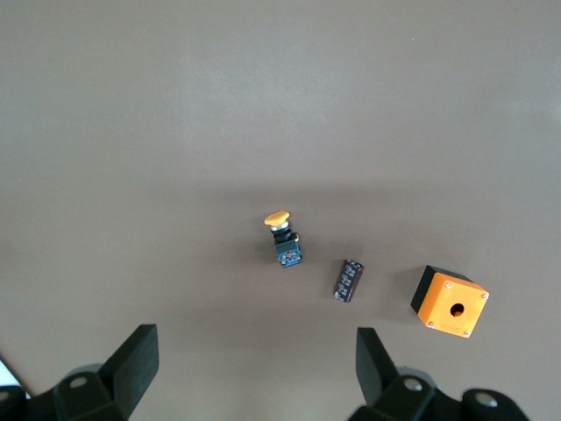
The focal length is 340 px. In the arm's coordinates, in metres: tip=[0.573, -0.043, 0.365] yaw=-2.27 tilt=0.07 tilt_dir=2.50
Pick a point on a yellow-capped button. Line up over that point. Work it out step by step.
Yellow-capped button: pixel (277, 218)
Spot straight below the gripper: (272, 207)
Gap right in the picture ≈ 0.008 m
Gap up in the picture ≈ -0.013 m
Picture right, in the arm's axes = (cos(yaw), sin(yaw)) = (cos(-2.27), sin(-2.27)) = (-0.644, -0.765)
Picture up, in the arm's axes = (-sin(yaw), cos(yaw)) = (0.765, -0.644)
Move = gap right * picture right + gap up * picture up = 0.008 * (-0.644, -0.765) + (-0.013) * (0.765, -0.644) = (-0.015, 0.002) m
Target = tip + move = (0.573, -0.043) + (-0.015, 0.002) = (0.558, -0.041) m
Length of the move = sqrt((-0.015)^2 + 0.002^2) = 0.015 m
Lined up already (within 0.02 m)? 0.015 < 0.02, so yes
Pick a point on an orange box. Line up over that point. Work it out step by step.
Orange box: pixel (449, 302)
Spot straight below the gripper: (272, 207)
Gap right in the picture ≈ 0.259 m
Gap up in the picture ≈ -0.135 m
Picture right, in the arm's axes = (cos(yaw), sin(yaw)) = (cos(-2.27), sin(-2.27)) = (-0.644, -0.765)
Picture up, in the arm's axes = (-sin(yaw), cos(yaw)) = (0.765, -0.644)
Move = gap right * picture right + gap up * picture up = 0.259 * (-0.644, -0.765) + (-0.135) * (0.765, -0.644) = (-0.270, -0.111) m
Target = tip + move = (0.573, -0.043) + (-0.270, -0.111) = (0.303, -0.154) m
Length of the move = sqrt((-0.270)^2 + (-0.111)^2) = 0.292 m
Lined up already (within 0.02 m)? 0.292 >= 0.02, so no
